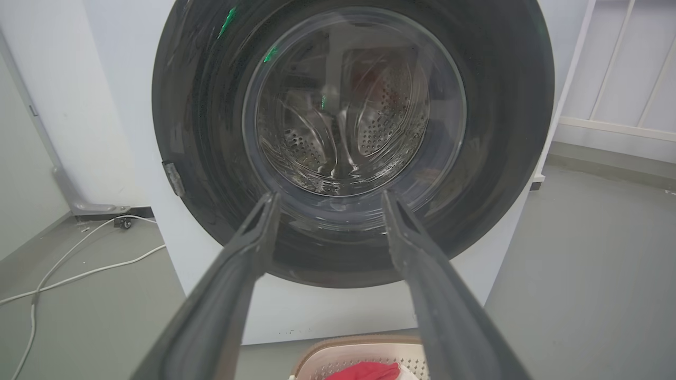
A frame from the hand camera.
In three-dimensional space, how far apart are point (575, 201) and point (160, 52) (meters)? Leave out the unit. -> 1.459
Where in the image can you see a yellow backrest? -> Not in the image.
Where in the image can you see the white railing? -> (610, 126)
